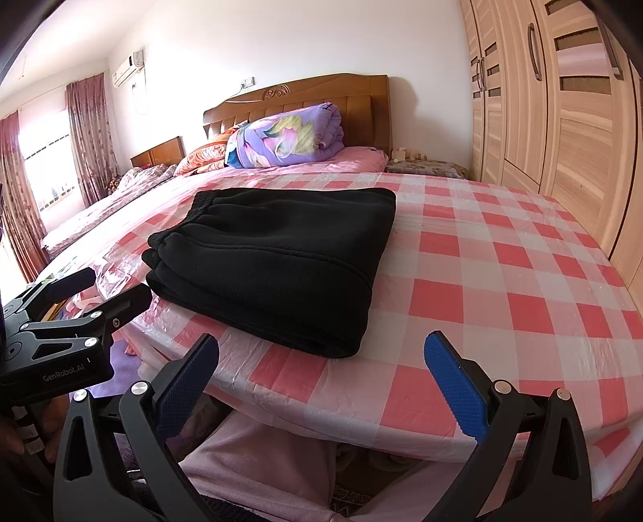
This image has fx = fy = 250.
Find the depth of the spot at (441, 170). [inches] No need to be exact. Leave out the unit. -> 54
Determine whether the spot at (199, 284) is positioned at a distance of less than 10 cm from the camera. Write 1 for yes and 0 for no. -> 0
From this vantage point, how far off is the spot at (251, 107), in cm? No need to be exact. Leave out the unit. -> 174
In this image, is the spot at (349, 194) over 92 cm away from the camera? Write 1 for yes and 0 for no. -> 0
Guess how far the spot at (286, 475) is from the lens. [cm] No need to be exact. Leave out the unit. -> 20
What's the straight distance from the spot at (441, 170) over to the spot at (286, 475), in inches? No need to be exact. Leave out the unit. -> 64
